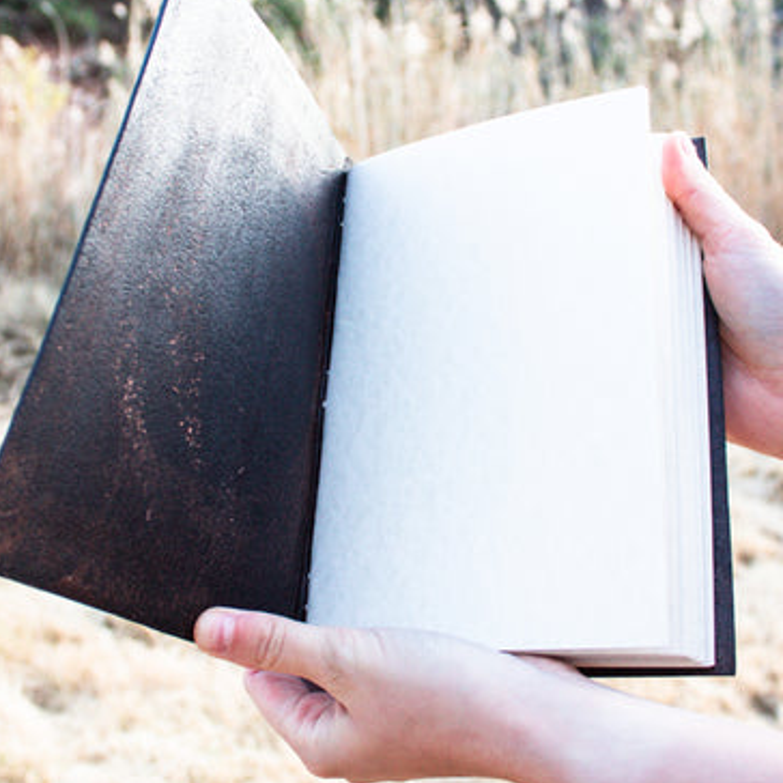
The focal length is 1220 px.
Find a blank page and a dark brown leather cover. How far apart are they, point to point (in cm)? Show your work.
Blank page: pixel (502, 390), depth ~ 45.4 cm
Dark brown leather cover: pixel (181, 343), depth ~ 41.7 cm
Offset across the image ~ 11.5 cm
Depth offset = 45.4 - 41.7 = 3.7 cm
Straight-line distance = sqrt(offset across the image**2 + depth offset**2) = sqrt(11.5**2 + 3.7**2) = 12.1 cm
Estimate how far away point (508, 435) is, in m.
0.447
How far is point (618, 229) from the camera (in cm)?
45.7
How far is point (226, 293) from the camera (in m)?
0.438
